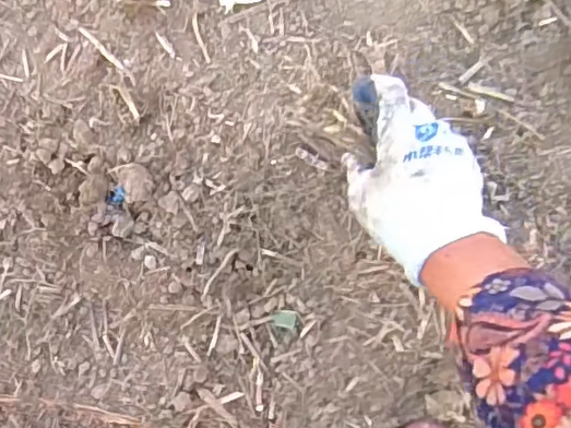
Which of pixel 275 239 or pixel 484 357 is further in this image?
pixel 275 239

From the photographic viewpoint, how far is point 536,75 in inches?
19.65

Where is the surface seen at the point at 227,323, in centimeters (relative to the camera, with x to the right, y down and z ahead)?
(-4.9, 9.0, 49.7)

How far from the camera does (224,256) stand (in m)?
0.50

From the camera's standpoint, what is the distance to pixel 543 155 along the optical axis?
1.652 feet

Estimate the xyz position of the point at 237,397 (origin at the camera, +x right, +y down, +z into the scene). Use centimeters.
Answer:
(-4.1, 15.2, 49.8)

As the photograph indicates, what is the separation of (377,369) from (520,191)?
175 millimetres

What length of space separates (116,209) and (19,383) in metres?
0.17

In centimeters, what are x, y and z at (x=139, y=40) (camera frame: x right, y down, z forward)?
(-11.7, -13.5, 47.9)

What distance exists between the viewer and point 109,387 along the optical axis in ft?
1.60

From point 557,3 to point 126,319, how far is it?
1.363 ft

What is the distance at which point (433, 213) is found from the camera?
0.39m

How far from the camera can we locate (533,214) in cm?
49.8

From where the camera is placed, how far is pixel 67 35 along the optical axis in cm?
47.4

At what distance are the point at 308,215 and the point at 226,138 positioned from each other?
3.49 inches

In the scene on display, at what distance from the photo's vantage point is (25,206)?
1.538ft

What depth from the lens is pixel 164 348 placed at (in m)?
0.49

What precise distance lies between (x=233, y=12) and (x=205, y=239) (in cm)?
17.8

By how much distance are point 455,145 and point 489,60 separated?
0.404 feet

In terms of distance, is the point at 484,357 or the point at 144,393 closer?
the point at 484,357
